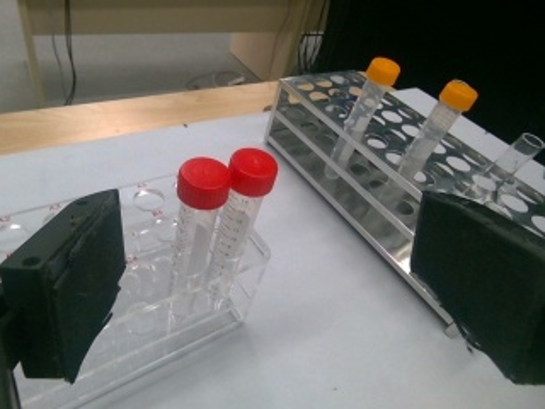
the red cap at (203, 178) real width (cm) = 2
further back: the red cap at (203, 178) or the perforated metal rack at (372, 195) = perforated metal rack
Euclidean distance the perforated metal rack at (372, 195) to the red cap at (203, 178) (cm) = 19
